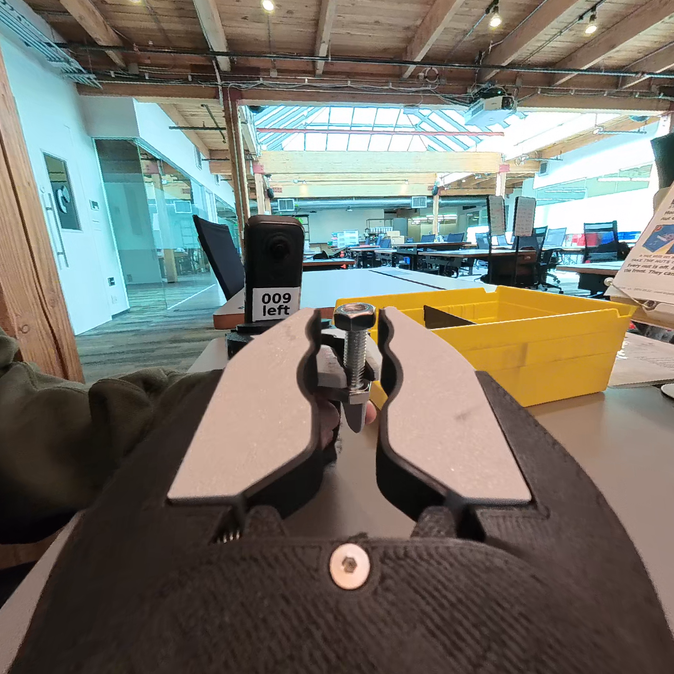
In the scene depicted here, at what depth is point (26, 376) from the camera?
294 millimetres

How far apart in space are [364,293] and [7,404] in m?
0.73

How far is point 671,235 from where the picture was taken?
1.133 feet

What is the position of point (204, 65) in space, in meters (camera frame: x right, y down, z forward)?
(-1.668, -3.420, 4.261)

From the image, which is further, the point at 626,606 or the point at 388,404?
the point at 388,404

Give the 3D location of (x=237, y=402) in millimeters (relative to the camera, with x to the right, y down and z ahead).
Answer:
(-25, 16, 85)

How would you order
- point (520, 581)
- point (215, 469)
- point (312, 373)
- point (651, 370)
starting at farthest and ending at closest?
1. point (651, 370)
2. point (312, 373)
3. point (215, 469)
4. point (520, 581)

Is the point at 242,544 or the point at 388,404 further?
the point at 388,404

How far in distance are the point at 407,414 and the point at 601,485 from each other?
25.4 cm

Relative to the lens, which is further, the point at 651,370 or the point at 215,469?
the point at 651,370

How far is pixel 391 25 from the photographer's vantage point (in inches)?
153.49

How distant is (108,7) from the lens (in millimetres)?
3550

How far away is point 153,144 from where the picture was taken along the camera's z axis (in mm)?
4815

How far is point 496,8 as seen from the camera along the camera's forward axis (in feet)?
11.57

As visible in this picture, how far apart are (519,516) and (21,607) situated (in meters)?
0.26

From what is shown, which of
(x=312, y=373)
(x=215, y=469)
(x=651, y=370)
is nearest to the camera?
(x=215, y=469)

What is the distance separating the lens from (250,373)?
9.3 centimetres

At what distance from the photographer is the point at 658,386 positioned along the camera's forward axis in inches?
15.25

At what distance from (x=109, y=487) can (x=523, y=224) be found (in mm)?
3385

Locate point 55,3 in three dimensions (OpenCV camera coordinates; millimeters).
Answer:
(-2754, -3265, 3356)

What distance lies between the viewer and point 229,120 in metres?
4.61

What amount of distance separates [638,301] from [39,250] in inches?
38.84

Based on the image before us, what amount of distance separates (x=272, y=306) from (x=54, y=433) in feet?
0.61
